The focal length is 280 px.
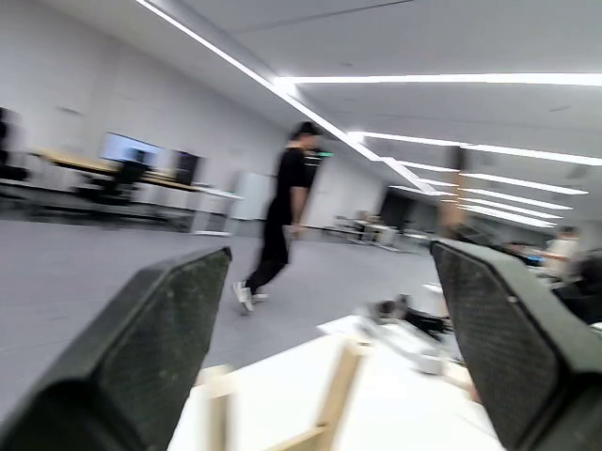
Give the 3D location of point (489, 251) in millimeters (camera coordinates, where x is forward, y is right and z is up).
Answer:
(74, 44, -3)

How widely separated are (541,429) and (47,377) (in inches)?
3.32

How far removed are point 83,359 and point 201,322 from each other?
33 millimetres

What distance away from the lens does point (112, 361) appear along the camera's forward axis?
5.0 centimetres

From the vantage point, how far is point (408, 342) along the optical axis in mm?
870

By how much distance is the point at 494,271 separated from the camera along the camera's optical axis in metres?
0.07

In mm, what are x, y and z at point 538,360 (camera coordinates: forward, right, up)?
(52, 40, -22)

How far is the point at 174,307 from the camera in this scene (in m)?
0.07

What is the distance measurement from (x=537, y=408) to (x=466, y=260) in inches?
1.36

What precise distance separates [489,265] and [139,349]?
3.04 inches

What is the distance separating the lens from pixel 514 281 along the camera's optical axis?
0.06m

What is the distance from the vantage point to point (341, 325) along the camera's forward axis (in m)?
0.94

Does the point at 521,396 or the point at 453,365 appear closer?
the point at 521,396

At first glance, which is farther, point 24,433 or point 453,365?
point 453,365

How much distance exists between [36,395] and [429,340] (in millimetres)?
1012

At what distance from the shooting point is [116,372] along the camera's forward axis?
5.1 cm

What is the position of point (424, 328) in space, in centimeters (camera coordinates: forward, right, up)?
(99.7, 37.1, -30.9)

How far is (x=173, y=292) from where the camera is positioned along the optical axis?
0.217 ft

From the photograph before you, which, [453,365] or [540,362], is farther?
[453,365]

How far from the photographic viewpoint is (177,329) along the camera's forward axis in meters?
0.07
